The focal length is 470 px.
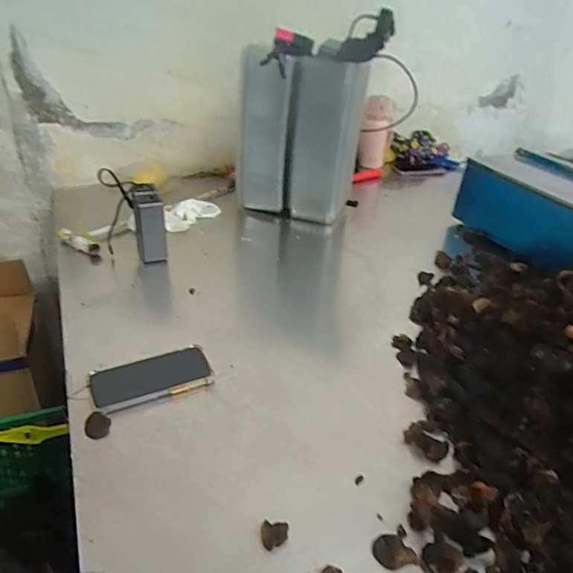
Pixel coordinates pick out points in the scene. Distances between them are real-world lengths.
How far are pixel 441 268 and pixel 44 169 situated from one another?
42.25 inches

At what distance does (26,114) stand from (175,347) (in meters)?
0.871

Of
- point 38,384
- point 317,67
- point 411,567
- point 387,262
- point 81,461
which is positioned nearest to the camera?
point 411,567

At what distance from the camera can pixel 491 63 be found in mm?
1635

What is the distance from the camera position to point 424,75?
5.125 ft

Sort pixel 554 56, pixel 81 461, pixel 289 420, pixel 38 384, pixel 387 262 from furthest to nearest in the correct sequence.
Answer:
pixel 554 56 → pixel 38 384 → pixel 387 262 → pixel 289 420 → pixel 81 461

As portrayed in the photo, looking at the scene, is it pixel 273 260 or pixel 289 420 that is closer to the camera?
pixel 289 420

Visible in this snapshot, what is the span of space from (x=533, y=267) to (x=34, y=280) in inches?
52.75

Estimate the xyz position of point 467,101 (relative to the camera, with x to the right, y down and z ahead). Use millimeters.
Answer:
(648, -662, 1690)

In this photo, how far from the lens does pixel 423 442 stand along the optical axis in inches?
24.30

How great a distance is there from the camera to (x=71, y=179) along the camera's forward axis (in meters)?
1.317

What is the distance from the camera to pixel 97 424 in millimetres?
607

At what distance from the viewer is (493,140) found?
185.3 cm

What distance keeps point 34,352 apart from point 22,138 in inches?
24.70

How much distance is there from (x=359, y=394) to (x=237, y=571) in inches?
11.68

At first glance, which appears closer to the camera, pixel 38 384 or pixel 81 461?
pixel 81 461

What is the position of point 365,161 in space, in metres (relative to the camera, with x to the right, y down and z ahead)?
(0.249, -0.396, 1.500)

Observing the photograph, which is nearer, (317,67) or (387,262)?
(317,67)

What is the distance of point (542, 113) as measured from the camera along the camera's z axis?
6.078ft

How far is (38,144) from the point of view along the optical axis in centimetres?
125.1

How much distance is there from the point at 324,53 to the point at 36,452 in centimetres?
102.1

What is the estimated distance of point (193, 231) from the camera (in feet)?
3.640

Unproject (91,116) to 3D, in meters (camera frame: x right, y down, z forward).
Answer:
(-0.534, -0.465, 1.292)
